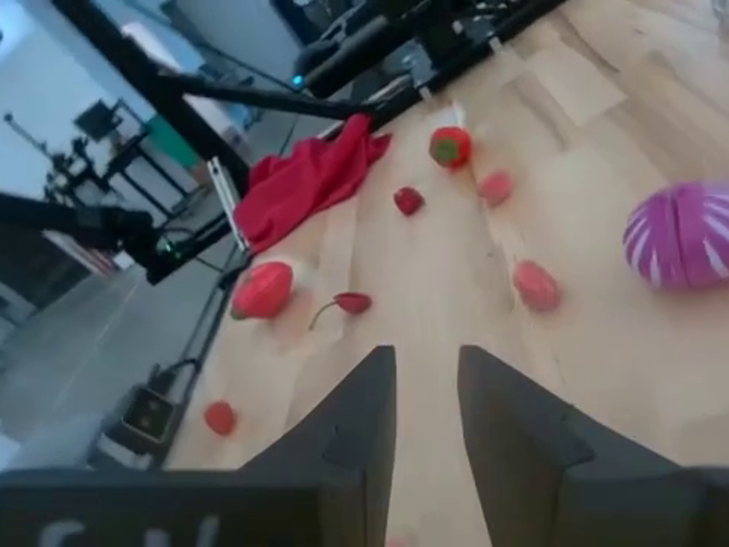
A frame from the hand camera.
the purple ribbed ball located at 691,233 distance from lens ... 20.6 cm
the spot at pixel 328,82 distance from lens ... 102.4 cm
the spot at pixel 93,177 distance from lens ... 520.2 cm
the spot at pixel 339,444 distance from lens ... 6.3 cm
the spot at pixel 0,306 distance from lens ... 475.5 cm
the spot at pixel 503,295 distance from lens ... 30.9 cm
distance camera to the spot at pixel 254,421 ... 39.0 cm
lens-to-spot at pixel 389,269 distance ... 42.1 cm
